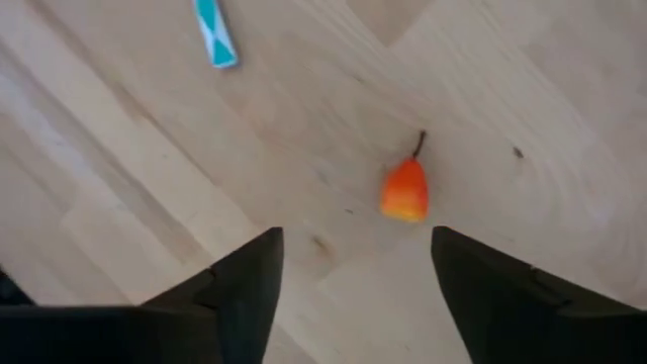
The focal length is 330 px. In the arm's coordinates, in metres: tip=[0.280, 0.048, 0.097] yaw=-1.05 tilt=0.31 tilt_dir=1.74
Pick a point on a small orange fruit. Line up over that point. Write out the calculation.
Small orange fruit: at (404, 192)
Going straight down, the gripper lands at: (385, 180)
Error right in the picture ≈ 0.011 m
Error up in the picture ≈ -0.004 m
Picture right, in the arm's axes = (cos(yaw), sin(yaw)) = (cos(-1.05), sin(-1.05)) = (0.498, -0.867)
Picture up, in the arm's axes = (-sin(yaw), cos(yaw)) = (0.867, 0.498)
Move = error right × picture right + error up × picture up = 0.011 × (0.498, -0.867) + (-0.004) × (0.867, 0.498) = (0.002, -0.012) m
New position = tip + move = (0.280, 0.048) + (0.002, -0.012) = (0.282, 0.036) m
Distance to move = √(0.002² + (-0.012)²) = 0.012 m
Already lined up (within 0.02 m)? 0.012 < 0.02, so yes
